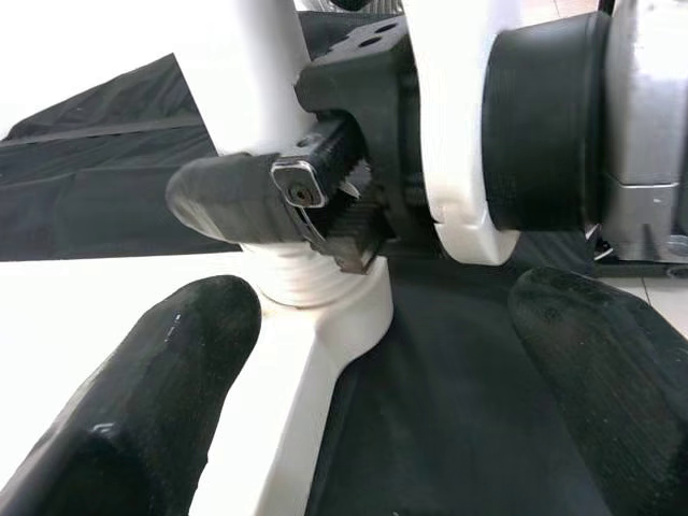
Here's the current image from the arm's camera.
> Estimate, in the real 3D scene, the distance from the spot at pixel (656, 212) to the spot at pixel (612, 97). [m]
It's about 0.023 m.
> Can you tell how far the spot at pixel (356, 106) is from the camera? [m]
The spot at pixel (356, 106) sits about 0.097 m away.
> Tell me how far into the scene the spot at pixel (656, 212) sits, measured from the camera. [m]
I'd say 0.081 m.
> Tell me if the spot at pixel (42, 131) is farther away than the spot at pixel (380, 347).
Yes.
